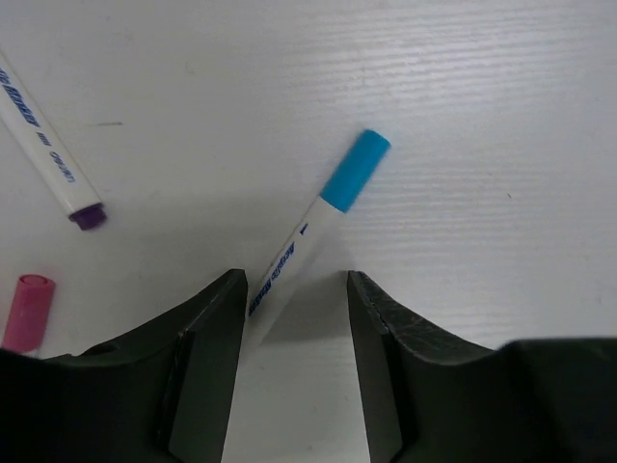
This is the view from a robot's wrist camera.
Q: Depth to the red-capped marker located at <26, 323>, please. [inches] Digits only.
A: 5.7
Q: Is the gap between the fingertips and the blue cap located at <354, 171> smaller than 4 inches? Yes or no?
A: Yes.
Q: How far across, left or right, is the red-capped marker located at <26, 323> from the jaws, in inches? Digits only. Count right as positive.
A: -4.1
